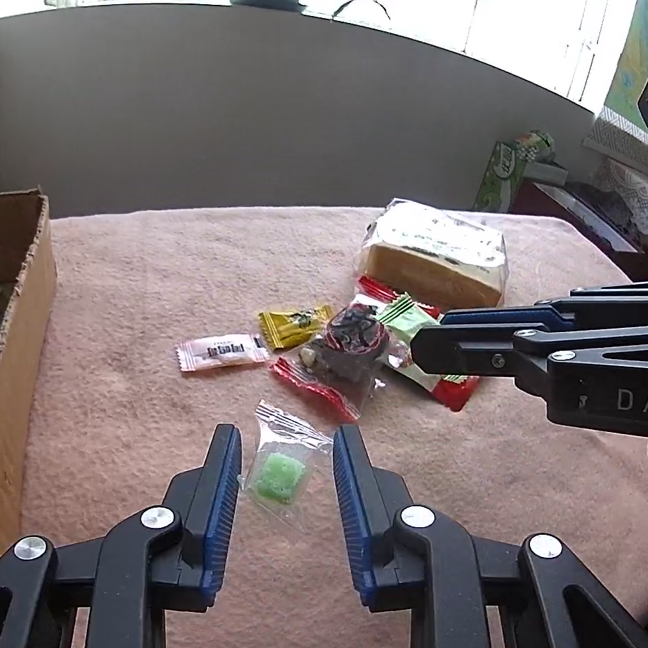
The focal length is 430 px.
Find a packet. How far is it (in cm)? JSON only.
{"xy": [216, 351], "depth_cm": 23.0}
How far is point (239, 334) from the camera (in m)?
0.249
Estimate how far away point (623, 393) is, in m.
0.077
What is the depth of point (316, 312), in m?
0.268
